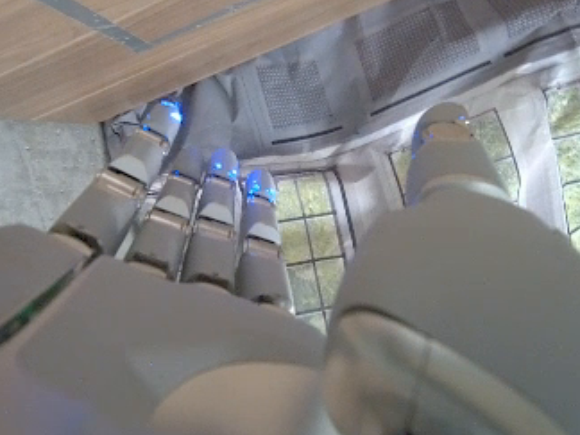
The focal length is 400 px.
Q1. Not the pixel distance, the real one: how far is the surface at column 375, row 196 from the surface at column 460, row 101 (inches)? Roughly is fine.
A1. About 7 in.

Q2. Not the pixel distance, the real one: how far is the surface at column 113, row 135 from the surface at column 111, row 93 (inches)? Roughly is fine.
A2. About 7 in.

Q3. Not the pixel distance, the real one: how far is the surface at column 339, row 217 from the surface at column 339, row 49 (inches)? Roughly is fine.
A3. About 11 in.

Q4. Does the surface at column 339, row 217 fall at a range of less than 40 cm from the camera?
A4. No.

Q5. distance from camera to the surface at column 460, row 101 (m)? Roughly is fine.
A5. 0.64 m, roughly.

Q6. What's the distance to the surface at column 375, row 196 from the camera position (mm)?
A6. Close to 687 mm.

